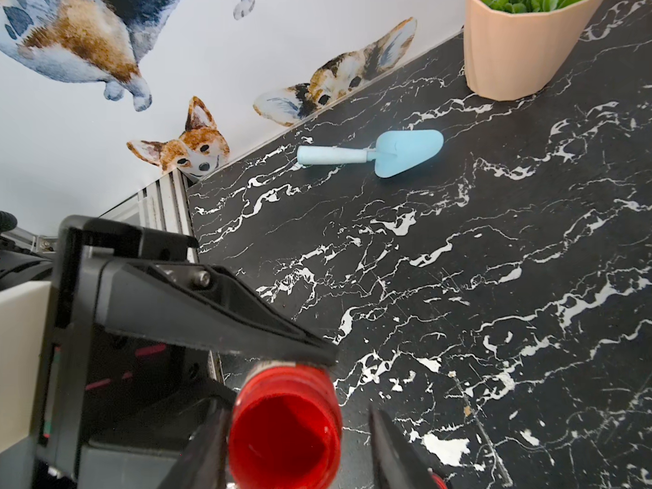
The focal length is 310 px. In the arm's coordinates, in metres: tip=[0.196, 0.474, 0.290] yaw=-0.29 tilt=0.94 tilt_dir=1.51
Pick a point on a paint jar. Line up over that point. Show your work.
Paint jar: at (284, 444)
Going straight down, the gripper lands at: (300, 427)
Error right in the picture ≈ -0.005 m
Error up in the picture ≈ -0.005 m
Picture right, in the arm's axes = (cos(yaw), sin(yaw)) = (cos(-0.29), sin(-0.29)) = (0.958, -0.286)
Picture up, in the arm's axes = (-sin(yaw), cos(yaw)) = (0.286, 0.958)
Move = error right × picture right + error up × picture up = -0.005 × (0.958, -0.286) + (-0.005) × (0.286, 0.958) = (-0.006, -0.003) m
Goal = tip + move = (0.196, 0.474) + (-0.006, -0.003) = (0.190, 0.471) m
Distance to move = √((-0.006)² + (-0.003)²) = 0.007 m
Lined up before the move (within 0.02 m)? 0.007 < 0.02, so yes
